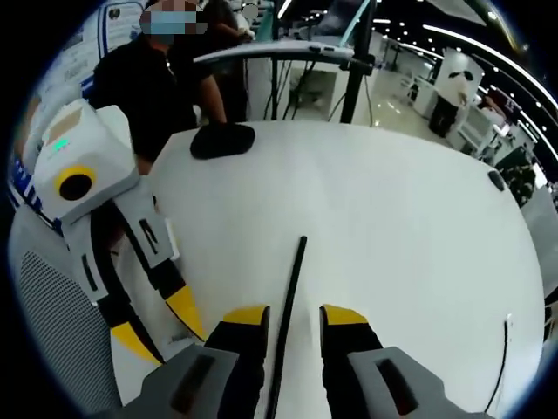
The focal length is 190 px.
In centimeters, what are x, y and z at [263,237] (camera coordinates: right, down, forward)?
(-2.3, 2.0, 18.0)

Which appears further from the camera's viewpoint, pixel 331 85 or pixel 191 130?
pixel 331 85

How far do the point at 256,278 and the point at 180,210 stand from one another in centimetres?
12.1

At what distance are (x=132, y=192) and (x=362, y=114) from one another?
2.222 meters

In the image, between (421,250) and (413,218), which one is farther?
(413,218)

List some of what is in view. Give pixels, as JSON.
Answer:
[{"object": "cable", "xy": [294, 270]}]

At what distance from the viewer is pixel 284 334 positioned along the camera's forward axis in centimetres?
12.9

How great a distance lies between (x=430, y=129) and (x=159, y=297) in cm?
374.8

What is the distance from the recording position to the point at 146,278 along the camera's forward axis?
0.472 feet

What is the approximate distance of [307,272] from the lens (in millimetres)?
163

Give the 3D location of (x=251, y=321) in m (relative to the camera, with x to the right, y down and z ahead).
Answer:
(-0.018, 0.053, 0.083)

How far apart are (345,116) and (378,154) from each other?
239 millimetres

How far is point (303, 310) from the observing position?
143 millimetres

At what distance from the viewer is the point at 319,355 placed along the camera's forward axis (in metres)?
0.121

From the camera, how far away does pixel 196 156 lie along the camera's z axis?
0.239 metres

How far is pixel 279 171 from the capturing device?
23.2cm

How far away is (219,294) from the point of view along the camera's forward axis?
0.146m
